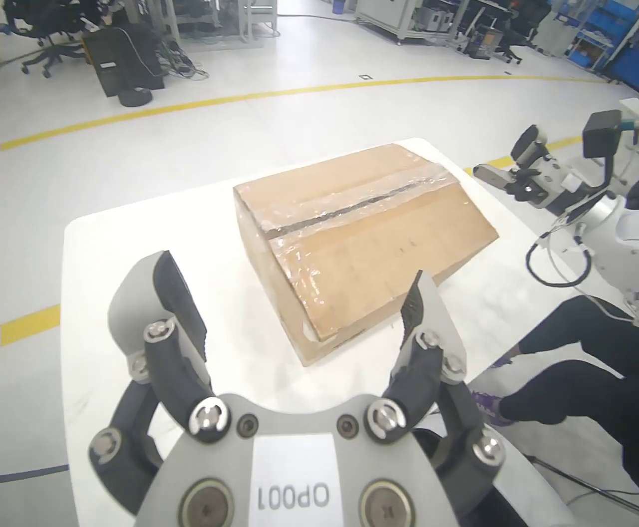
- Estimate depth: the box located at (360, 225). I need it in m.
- About 0.293 meters.
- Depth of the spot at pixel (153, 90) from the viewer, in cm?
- About 193.7 centimeters.
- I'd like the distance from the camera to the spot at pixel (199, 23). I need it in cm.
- About 268.0 centimeters.
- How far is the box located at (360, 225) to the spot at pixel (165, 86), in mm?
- About 2559 millimeters.
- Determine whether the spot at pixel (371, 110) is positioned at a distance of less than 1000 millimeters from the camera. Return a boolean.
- False
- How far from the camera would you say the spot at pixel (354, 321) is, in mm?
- About 241 millimeters.
